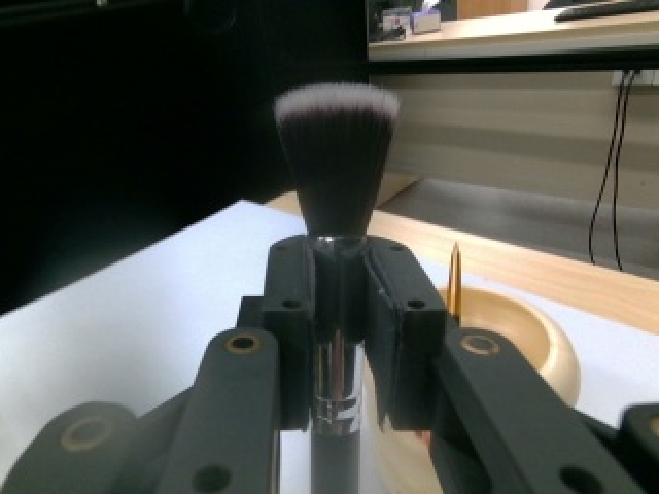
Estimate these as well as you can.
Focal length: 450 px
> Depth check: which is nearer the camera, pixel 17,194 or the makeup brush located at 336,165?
the makeup brush located at 336,165
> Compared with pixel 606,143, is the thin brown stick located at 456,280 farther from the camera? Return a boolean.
false
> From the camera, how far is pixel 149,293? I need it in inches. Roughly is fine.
19 inches
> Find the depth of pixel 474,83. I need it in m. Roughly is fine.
1.49 meters
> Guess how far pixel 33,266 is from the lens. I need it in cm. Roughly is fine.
113 centimeters
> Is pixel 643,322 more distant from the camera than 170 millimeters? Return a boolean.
true
